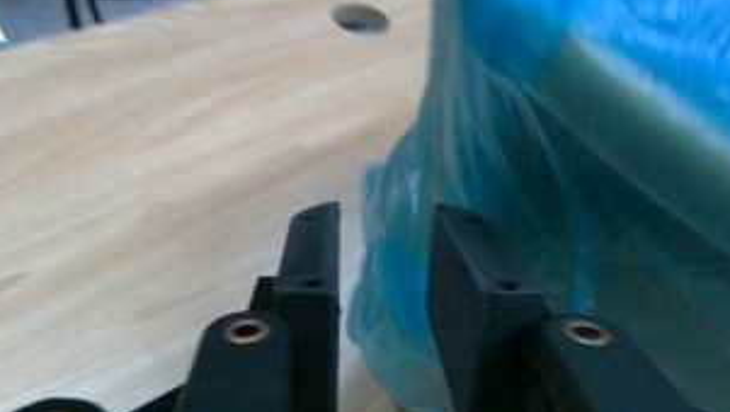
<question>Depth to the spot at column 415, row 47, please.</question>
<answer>0.448 meters</answer>
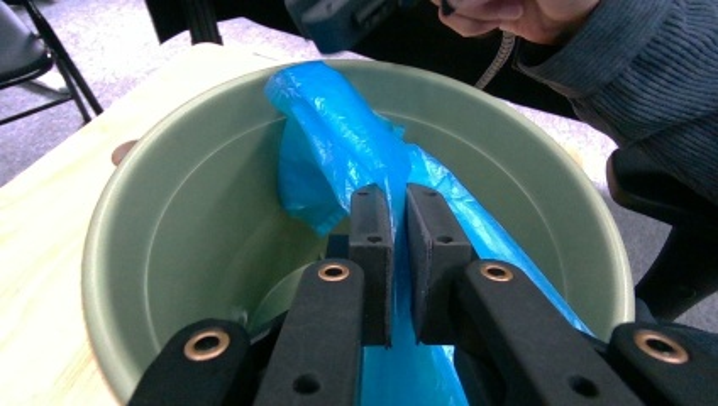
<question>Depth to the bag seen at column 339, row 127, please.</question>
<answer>0.154 meters</answer>
